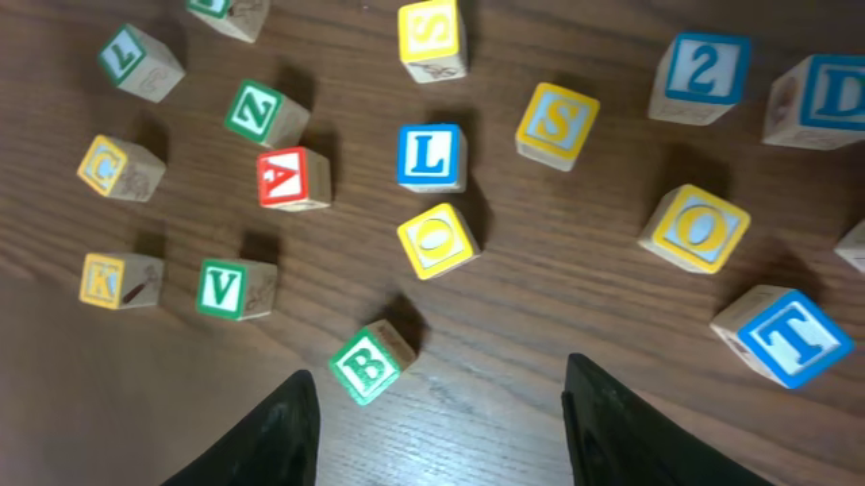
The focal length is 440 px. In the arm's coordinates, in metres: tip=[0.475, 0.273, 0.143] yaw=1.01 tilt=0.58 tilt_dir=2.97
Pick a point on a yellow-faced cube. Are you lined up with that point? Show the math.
Yellow-faced cube: at (439, 245)
Going straight down, the gripper lands at: (494, 332)
Gap right in the image ≈ -0.023 m
Gap up in the image ≈ 0.044 m
Image right, in the arm's axes = (cos(yaw), sin(yaw)) = (cos(1.01), sin(1.01)) = (0.532, 0.847)
Image up, in the arm's axes = (-sin(yaw), cos(yaw)) = (-0.847, 0.532)
Move = gap right × image right + gap up × image up = -0.023 × (0.532, 0.847) + 0.044 × (-0.847, 0.532) = (-0.050, 0.004) m
Goal = tip + move = (0.475, 0.273) + (-0.050, 0.004) = (0.425, 0.277) m
Length of the move = √((-0.050)² + 0.004²) = 0.050 m
Lined up (within 0.02 m)? 0.050 ≥ 0.02, so no
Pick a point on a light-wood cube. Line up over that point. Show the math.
Light-wood cube: at (139, 62)
Going straight down, the gripper lands at: (494, 332)
Gap right in the image ≈ -0.211 m
Gap up in the image ≈ 0.159 m
Image right, in the arm's axes = (cos(yaw), sin(yaw)) = (cos(1.01), sin(1.01)) = (0.532, 0.847)
Image up, in the arm's axes = (-sin(yaw), cos(yaw)) = (-0.847, 0.532)
Move = gap right × image right + gap up × image up = -0.211 × (0.532, 0.847) + 0.159 × (-0.847, 0.532) = (-0.247, -0.094) m
Goal = tip + move = (0.475, 0.273) + (-0.247, -0.094) = (0.228, 0.179) m
Length of the move = √((-0.247)² + (-0.094)²) = 0.264 m
Lined up already (within 0.02 m)? 0.264 ≥ 0.02, so no
